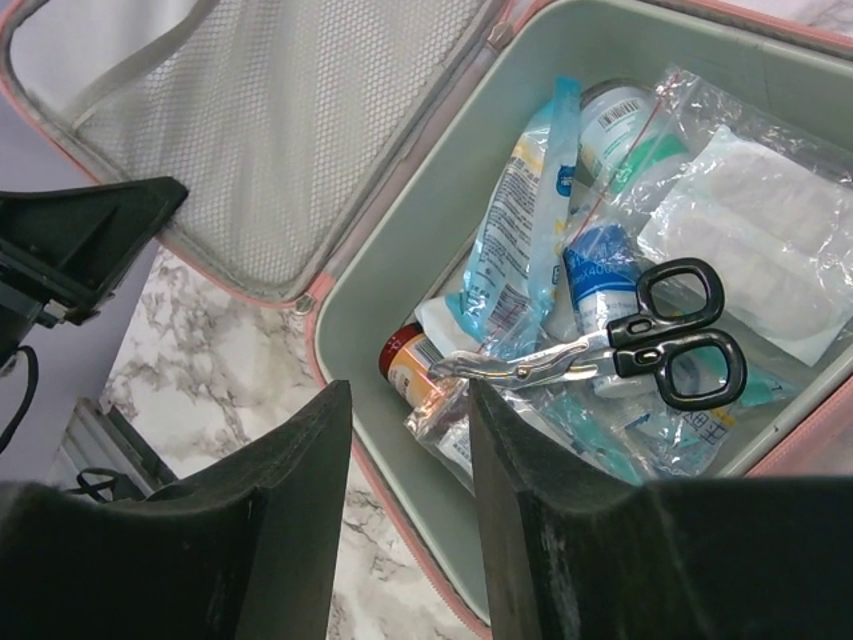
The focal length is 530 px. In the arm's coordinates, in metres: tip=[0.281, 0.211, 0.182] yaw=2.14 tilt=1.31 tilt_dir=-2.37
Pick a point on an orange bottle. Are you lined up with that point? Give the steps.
Orange bottle: at (413, 363)
Where the gripper would land if it went straight down: (613, 452)
Offset right in the image ≈ -0.082 m
Offset up in the image ≈ 0.049 m
Image right, in the arm's axes = (cos(yaw), sin(yaw)) = (cos(2.14), sin(2.14)) = (-0.539, 0.842)
Image up, in the arm's axes = (-sin(yaw), cos(yaw)) = (-0.842, -0.539)
Move = offset right × image right + offset up × image up = -0.082 × (-0.539, 0.842) + 0.049 × (-0.842, -0.539) = (0.003, -0.095) m
Goal = tip + move = (0.281, 0.211) + (0.003, -0.095) = (0.284, 0.116) m
Distance to move = √(0.003² + (-0.095)²) = 0.095 m
Lined up (within 0.02 m)? 0.095 ≥ 0.02, so no
